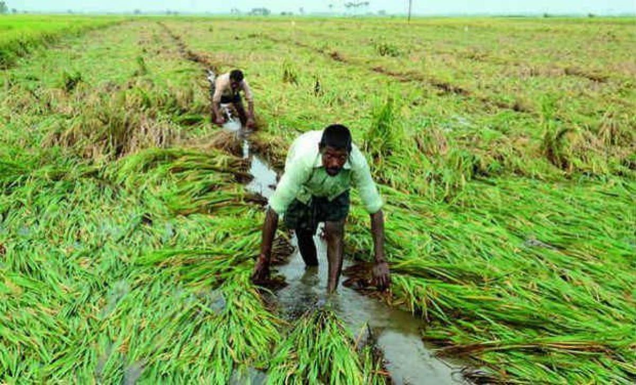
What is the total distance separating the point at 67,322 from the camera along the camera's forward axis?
266 cm

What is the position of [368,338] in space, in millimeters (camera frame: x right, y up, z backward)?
(301, -868, -2799)

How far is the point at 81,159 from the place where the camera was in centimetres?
499

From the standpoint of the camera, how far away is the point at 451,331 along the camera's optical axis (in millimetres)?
2762

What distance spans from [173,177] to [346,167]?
2652 millimetres

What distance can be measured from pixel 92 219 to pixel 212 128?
3.05 metres

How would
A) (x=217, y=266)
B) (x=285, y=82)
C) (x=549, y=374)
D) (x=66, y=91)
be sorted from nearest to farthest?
(x=549, y=374)
(x=217, y=266)
(x=66, y=91)
(x=285, y=82)

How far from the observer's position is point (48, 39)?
19953mm

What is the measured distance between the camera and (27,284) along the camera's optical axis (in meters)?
2.93

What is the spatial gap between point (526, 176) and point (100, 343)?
4466 millimetres

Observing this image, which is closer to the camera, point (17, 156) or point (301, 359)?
point (301, 359)

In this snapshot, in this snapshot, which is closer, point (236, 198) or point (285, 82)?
point (236, 198)

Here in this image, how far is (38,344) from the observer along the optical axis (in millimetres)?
2465

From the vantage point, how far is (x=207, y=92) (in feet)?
29.6

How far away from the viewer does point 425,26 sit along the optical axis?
4125 cm

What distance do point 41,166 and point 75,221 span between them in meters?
1.35

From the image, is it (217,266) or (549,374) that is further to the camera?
(217,266)

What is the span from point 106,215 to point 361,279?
7.28ft

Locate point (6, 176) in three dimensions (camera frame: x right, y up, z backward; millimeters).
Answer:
(-2932, 155, -4426)

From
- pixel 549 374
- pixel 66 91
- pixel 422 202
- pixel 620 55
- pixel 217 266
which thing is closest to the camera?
pixel 549 374

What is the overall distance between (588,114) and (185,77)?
26.0 ft

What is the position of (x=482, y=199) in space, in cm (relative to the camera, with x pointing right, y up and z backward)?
(155, -7, -445)

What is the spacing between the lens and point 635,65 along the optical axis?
13961mm
